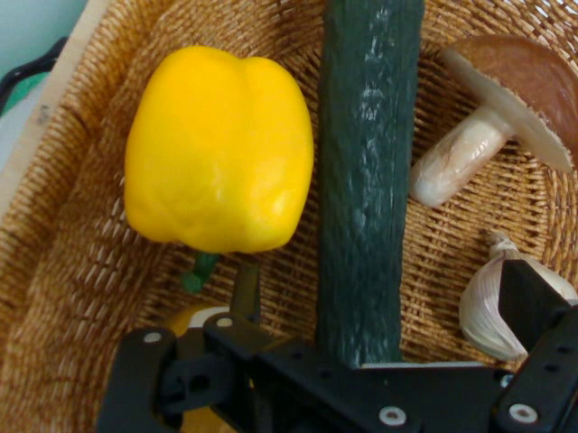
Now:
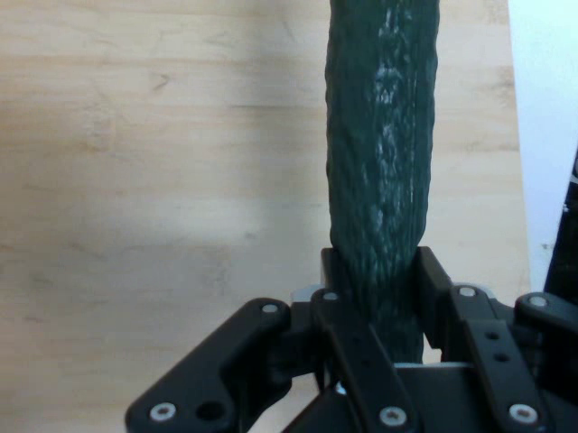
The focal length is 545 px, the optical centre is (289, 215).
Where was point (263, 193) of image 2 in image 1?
out of view
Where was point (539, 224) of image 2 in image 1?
out of view
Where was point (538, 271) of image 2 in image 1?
out of view
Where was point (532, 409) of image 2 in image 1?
on the gripper
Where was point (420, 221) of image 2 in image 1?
moved
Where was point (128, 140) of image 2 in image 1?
out of view
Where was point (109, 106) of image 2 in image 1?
out of view
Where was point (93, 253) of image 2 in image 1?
out of view
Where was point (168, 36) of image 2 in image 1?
out of view
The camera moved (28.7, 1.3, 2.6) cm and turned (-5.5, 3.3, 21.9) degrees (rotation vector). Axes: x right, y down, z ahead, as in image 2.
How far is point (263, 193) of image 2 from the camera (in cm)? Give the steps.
In image 1: out of view, so can't triangulate
Depth by eye ~ 27.7 cm
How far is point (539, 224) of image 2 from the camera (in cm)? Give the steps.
In image 1: out of view, so can't triangulate
Depth by eye ~ 30.2 cm
